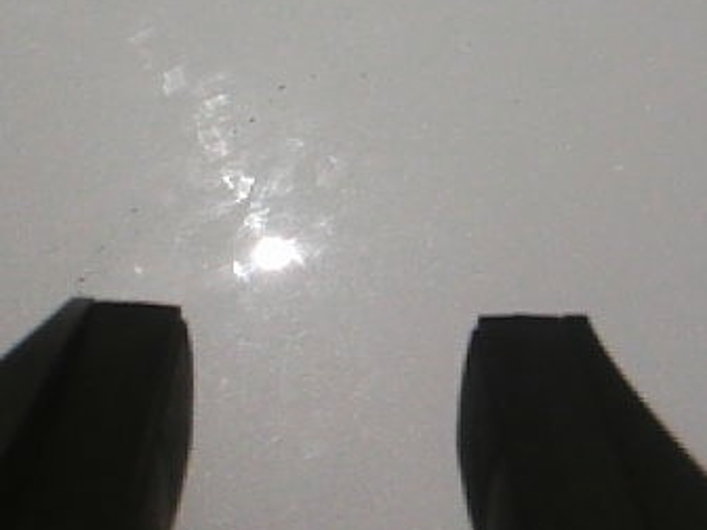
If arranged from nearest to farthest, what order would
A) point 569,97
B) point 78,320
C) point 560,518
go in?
1. point 560,518
2. point 78,320
3. point 569,97

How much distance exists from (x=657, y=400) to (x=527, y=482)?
23.5 cm

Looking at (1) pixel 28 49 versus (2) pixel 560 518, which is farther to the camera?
(1) pixel 28 49

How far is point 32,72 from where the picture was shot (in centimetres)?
37.1

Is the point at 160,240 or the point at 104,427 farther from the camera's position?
the point at 160,240

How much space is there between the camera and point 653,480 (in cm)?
9.1

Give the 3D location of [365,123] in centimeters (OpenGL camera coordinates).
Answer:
(0.4, 5.0, -36.1)

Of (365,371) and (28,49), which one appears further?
(28,49)

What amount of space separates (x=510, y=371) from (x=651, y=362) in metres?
0.226

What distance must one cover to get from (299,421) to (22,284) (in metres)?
0.099

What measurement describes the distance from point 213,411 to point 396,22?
0.542 ft

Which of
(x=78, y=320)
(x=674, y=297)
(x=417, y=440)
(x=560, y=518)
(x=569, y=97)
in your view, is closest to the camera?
(x=560, y=518)

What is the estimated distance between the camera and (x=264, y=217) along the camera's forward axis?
341mm

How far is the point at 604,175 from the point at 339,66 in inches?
4.04

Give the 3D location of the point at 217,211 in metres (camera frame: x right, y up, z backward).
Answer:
(-0.045, 0.018, -0.342)

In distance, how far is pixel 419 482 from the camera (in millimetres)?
299

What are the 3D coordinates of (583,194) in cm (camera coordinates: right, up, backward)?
(7.7, 2.4, -34.7)

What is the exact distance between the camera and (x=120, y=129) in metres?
0.359

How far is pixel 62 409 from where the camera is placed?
97 millimetres

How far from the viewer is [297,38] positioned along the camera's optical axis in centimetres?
38.0

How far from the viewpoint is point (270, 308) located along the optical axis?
1.065 ft

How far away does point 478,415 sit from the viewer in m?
0.108
